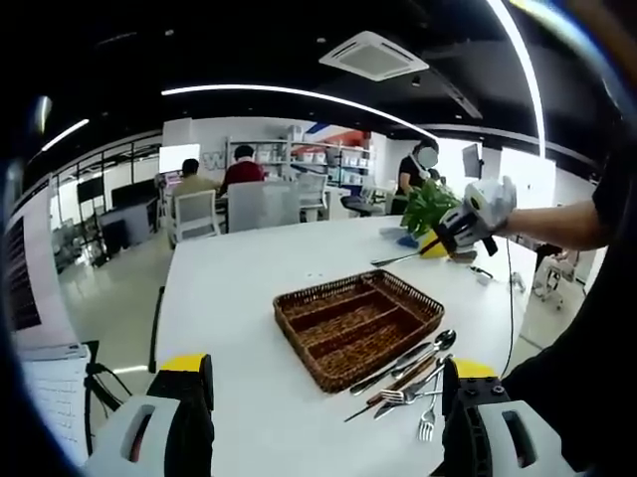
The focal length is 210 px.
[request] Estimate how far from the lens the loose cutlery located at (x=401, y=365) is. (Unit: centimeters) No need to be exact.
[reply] 36 centimeters.
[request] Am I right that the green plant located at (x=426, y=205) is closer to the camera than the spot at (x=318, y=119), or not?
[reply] yes
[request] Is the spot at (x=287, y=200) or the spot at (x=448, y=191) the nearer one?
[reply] It looks like the spot at (x=448, y=191) is nearer.
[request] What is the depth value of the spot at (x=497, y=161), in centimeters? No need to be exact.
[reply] 347 centimeters.
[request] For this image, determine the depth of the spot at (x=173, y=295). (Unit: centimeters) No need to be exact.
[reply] Roughly 49 centimeters.
